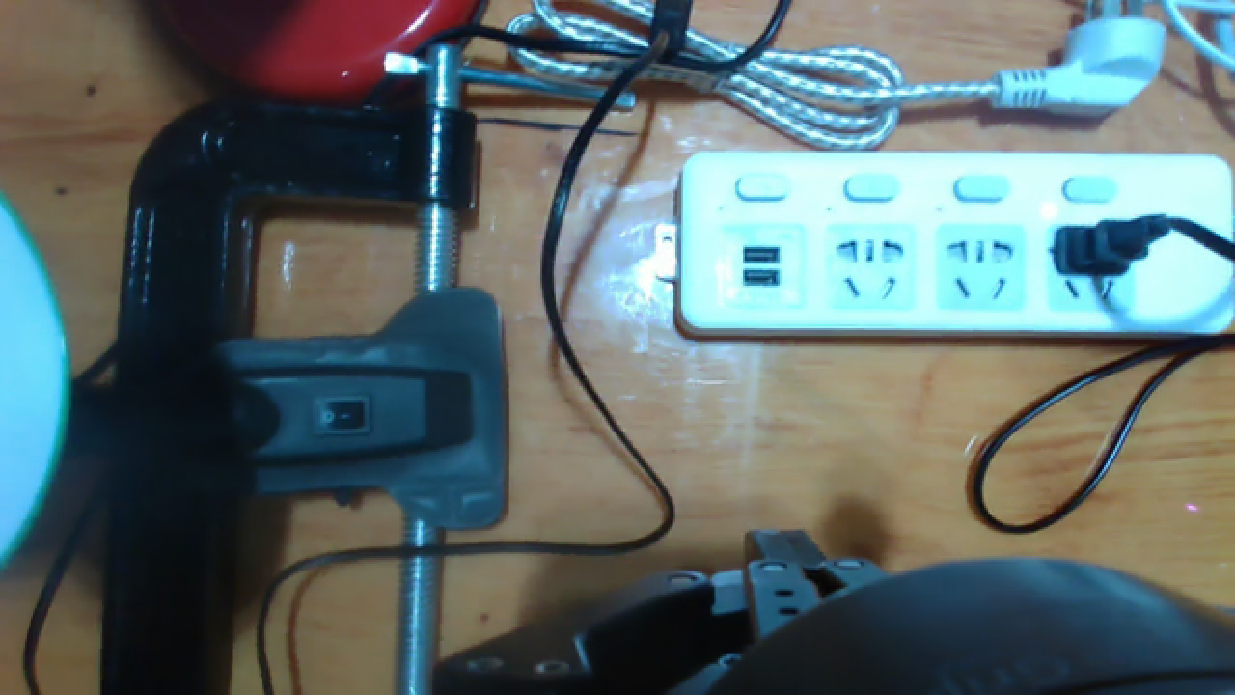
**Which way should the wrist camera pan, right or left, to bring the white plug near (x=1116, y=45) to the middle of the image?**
right

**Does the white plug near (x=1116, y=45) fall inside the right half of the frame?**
yes

